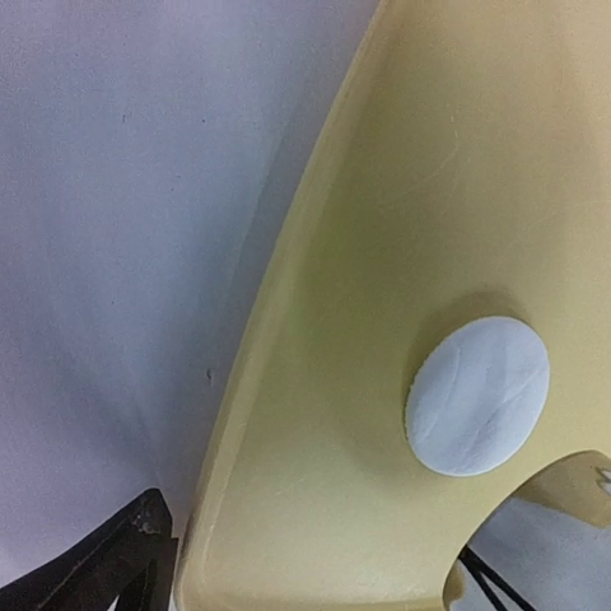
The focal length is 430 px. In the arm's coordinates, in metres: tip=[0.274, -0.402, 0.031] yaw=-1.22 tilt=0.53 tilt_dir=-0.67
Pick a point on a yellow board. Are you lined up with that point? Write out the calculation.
Yellow board: at (343, 382)
Where the gripper would land: (320, 469)
Error right in the image ≈ 0.007 m
Error up in the image ≈ 0.025 m
Image right, in the arm's axes = (cos(yaw), sin(yaw)) = (cos(-1.22), sin(-1.22)) = (0.344, -0.939)
Image up, in the arm's axes = (-sin(yaw), cos(yaw)) = (0.939, 0.344)
Move = error right × image right + error up × image up = 0.007 × (0.344, -0.939) + 0.025 × (0.939, 0.344) = (0.026, 0.002) m
Target = tip + move = (0.274, -0.402) + (0.026, 0.002) = (0.300, -0.400) m
Distance to move = √(0.026² + 0.002²) = 0.026 m
Lined up (within 0.02 m)? 0.026 ≥ 0.02, so no
